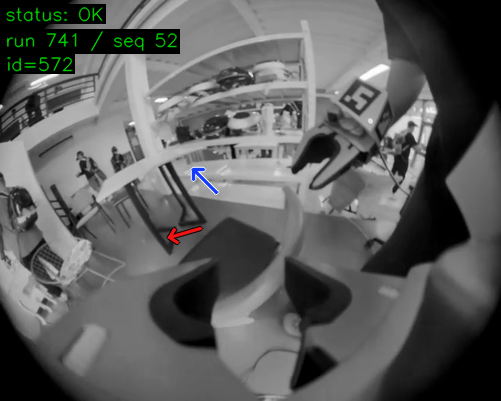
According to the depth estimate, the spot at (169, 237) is 108 cm from the camera.
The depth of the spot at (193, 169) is 173 cm.
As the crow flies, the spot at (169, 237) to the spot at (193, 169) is 110 cm.
